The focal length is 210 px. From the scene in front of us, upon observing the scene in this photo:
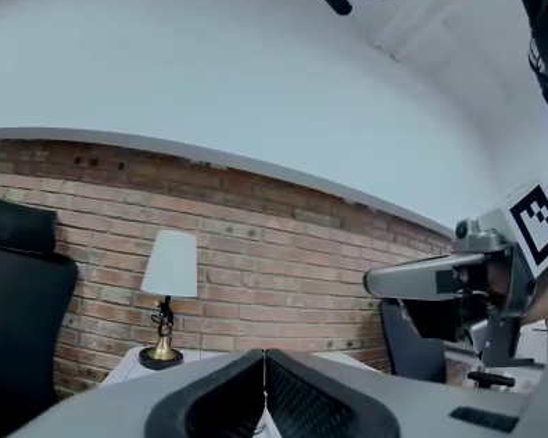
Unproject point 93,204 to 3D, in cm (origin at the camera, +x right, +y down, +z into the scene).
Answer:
(-64.9, -7.2, 61.3)

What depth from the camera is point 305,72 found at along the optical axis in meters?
0.908

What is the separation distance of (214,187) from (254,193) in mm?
159

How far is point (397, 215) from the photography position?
3.356 feet

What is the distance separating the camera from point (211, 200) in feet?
2.519

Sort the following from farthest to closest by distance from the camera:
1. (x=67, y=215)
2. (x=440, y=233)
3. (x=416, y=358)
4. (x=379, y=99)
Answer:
(x=440, y=233) > (x=379, y=99) > (x=416, y=358) > (x=67, y=215)

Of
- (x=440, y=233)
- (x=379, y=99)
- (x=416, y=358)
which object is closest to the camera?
(x=416, y=358)

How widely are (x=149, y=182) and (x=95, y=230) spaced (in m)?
0.264

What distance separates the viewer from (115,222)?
628 mm

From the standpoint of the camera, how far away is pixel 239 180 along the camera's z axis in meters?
0.826

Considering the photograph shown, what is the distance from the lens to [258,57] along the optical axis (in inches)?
33.26

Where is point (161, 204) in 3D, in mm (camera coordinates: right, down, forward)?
(-404, -60, 701)

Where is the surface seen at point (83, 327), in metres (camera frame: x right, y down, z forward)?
(-0.651, 0.355, 0.493)

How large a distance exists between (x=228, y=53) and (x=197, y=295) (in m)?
1.014

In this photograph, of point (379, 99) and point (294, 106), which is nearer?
point (294, 106)

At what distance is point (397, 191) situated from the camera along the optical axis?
92.7cm

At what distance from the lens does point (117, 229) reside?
62.4 centimetres

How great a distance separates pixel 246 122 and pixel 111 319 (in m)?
0.839

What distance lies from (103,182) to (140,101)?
32.4 cm

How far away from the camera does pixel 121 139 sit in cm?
60.9

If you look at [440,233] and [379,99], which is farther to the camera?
[440,233]

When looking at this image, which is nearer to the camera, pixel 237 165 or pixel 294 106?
pixel 237 165

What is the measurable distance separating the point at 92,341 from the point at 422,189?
5.305ft
